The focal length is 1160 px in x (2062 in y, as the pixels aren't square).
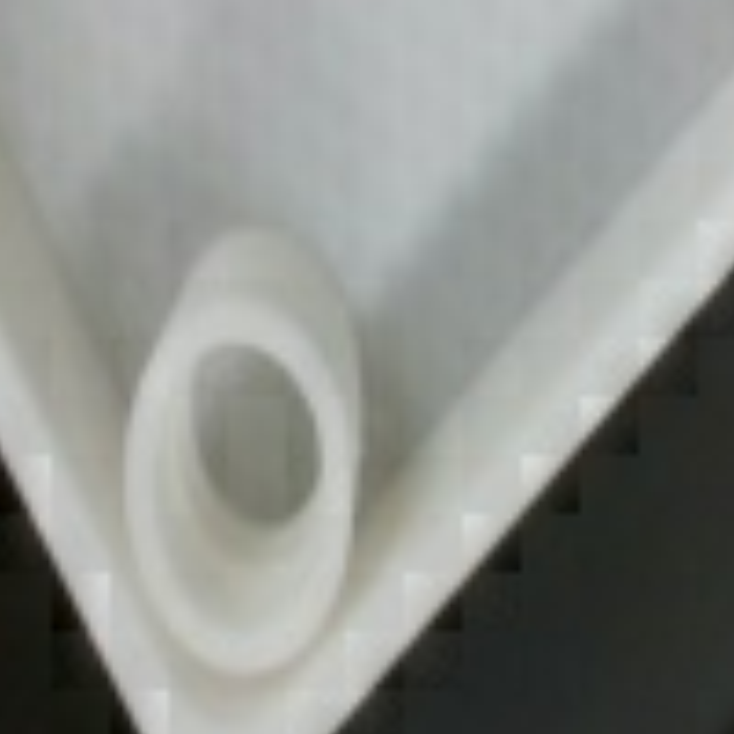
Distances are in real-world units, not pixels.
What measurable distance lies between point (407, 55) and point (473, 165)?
0.01 m

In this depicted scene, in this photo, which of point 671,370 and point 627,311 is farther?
point 671,370

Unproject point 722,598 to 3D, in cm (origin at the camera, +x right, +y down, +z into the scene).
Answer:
(6.3, 2.3, 20.0)

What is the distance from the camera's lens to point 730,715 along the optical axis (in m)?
0.20

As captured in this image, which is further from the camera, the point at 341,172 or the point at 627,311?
the point at 341,172

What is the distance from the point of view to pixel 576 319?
0.18m

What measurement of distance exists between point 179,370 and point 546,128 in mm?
63

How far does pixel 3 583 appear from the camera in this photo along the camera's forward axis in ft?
0.68

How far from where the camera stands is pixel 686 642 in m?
0.20

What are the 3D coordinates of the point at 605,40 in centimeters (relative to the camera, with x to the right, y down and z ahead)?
(3.8, -3.0, 18.4)

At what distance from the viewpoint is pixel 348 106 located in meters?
0.19

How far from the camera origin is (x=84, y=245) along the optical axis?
0.20m

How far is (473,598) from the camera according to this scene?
20.2 centimetres

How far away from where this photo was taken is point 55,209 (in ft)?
0.64

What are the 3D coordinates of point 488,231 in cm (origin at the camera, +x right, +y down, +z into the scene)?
(2.0, -1.3, 19.0)

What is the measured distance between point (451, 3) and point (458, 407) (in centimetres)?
3.8

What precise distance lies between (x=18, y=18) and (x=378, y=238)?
0.06 metres

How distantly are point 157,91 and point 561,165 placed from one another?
6.5 cm

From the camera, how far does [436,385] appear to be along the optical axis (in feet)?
0.64

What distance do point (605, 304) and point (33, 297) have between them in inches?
3.45
